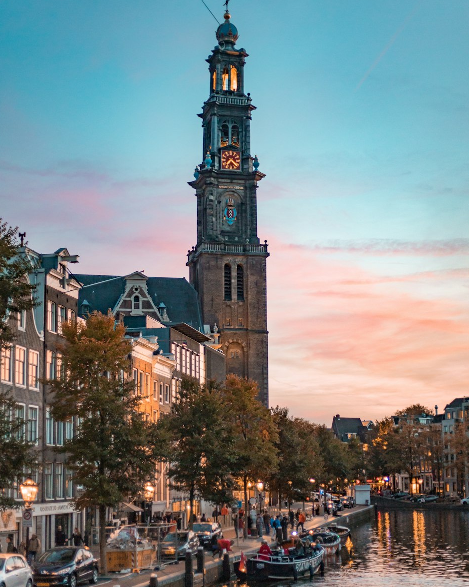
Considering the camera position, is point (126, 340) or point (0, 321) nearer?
point (0, 321)

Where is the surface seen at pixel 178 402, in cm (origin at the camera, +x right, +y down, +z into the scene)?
(-429, 839, 7194)

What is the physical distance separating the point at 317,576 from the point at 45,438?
1838 cm

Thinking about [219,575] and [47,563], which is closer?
[47,563]

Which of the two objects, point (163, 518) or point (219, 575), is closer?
point (219, 575)

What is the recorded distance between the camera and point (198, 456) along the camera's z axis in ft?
213

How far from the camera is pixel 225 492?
64.9 metres

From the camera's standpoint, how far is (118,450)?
45439 millimetres

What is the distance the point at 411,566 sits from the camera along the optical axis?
6092 centimetres

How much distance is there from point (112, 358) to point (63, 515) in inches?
644

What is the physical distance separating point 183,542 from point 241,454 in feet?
57.0

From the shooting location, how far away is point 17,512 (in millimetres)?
51927

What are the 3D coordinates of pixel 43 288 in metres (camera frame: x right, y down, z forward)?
(-11.84, -0.34, 57.86)

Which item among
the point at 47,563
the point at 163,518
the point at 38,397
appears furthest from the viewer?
the point at 163,518

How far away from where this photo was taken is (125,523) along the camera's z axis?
7037 cm

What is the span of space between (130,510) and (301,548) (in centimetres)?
2155

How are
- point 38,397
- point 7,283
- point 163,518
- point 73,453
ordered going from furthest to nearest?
1. point 163,518
2. point 38,397
3. point 73,453
4. point 7,283

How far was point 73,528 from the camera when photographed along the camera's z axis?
60.4 m

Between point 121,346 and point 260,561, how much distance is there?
45.1ft

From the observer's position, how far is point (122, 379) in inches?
1959

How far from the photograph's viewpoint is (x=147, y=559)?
154 feet

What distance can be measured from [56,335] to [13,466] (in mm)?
26637

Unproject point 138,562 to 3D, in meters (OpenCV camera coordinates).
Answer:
(-4.67, 13.08, 45.40)
